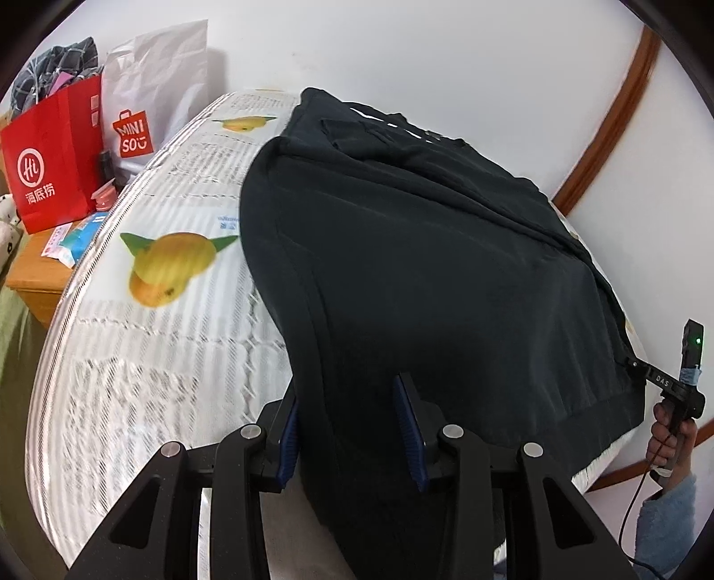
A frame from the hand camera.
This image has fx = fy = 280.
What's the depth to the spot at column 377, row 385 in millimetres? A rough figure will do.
Around 124 mm.
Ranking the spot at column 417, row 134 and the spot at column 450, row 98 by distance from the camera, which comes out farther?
That's the spot at column 450, row 98.
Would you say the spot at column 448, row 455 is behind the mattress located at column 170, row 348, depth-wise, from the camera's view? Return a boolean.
false
